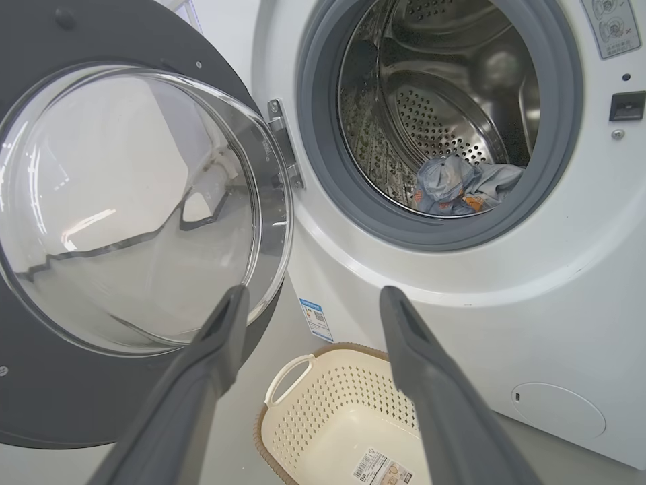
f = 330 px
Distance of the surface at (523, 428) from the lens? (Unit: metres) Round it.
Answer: 0.47 metres.
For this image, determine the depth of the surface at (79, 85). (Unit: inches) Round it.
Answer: 10 inches.
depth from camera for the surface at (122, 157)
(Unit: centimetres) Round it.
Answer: 28 centimetres.
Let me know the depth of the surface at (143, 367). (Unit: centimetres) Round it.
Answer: 30 centimetres.
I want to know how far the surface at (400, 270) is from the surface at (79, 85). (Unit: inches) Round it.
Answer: 17 inches.
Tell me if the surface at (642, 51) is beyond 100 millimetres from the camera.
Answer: Yes.
